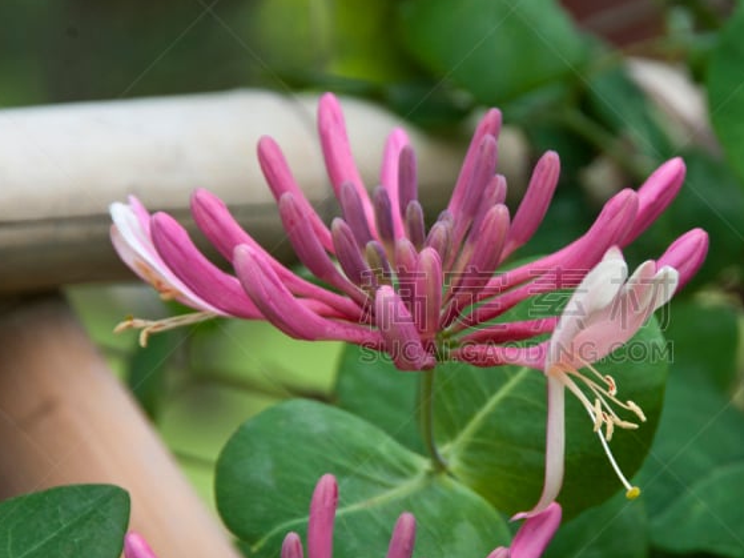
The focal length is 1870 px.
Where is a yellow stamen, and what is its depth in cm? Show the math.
Pixel: (603, 413)
Endpoints: (579, 372), (640, 493)
Span in the image = sqrt((640 - 579)**2 + (493 - 372)**2) = 136 px
Actual span ~ 2.0 cm
Distance = focal length * actual span / span in the image = 1870 * 2.0 / 136 = 27.5 cm
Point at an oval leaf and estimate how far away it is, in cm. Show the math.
Pixel: (365, 497)
Endpoints: (224, 449), (490, 550)
Span in the image = sqrt((490 - 224)**2 + (550 - 449)**2) = 285 px
Actual span ~ 4.3 cm
Distance = focal length * actual span / span in the image = 1870 * 4.3 / 285 = 28.2 cm
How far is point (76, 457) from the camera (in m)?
0.336
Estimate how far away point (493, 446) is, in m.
0.296
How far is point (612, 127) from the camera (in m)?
0.445
